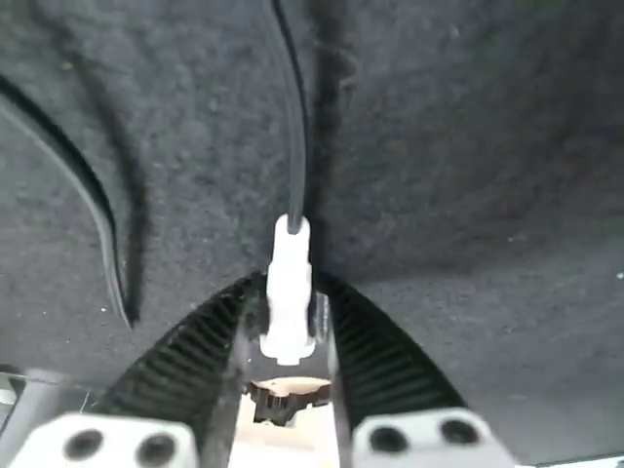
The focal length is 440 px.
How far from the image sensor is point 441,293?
132 millimetres

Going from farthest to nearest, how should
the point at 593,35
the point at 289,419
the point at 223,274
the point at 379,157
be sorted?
the point at 289,419, the point at 223,274, the point at 379,157, the point at 593,35

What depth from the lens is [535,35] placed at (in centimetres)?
6.8

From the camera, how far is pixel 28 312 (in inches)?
6.84

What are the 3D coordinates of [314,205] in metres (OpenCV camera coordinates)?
(0.002, -0.005, 0.105)

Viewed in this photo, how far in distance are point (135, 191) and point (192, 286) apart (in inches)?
1.78

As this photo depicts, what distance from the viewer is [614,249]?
0.106 meters

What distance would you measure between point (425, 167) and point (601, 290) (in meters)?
0.070

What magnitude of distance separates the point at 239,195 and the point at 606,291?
0.336ft

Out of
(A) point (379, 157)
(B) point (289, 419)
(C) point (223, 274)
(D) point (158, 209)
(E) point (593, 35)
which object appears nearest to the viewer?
(E) point (593, 35)

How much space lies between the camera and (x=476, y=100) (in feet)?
0.255

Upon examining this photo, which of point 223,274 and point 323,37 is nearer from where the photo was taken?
point 323,37

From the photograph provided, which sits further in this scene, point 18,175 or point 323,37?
point 18,175

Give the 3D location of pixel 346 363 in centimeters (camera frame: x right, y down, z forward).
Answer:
(0.9, 2.9, 9.6)

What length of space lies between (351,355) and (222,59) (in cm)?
6.6

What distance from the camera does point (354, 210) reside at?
0.104 metres

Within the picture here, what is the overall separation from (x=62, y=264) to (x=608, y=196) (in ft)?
0.490

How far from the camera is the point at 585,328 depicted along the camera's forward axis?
5.47 inches

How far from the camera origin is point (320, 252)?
4.71 inches

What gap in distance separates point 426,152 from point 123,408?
76 mm

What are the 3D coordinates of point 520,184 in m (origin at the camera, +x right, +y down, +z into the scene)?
(0.045, -0.009, 0.093)

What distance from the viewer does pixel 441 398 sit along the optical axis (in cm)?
8.6
